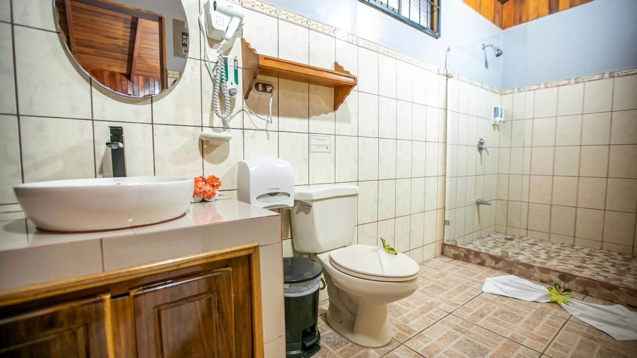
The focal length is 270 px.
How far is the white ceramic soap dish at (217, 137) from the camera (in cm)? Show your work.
Edge pixels: (199, 134), (231, 139)
Actual size ≈ 14.7 cm
Size in pixels = √((231 - 199)² + (139 - 134)²) = 32 px
Distance = focal length × actual size / size in pixels = 270 × 14.7 / 32 = 124.0 cm
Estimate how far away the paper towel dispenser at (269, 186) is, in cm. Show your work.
Edge pixels: (236, 184), (294, 184)
Actual size ≈ 28.5 cm
Size in pixels = 294 - 236 = 58 px
Distance = focal length × actual size / size in pixels = 270 × 28.5 / 58 = 132.7 cm
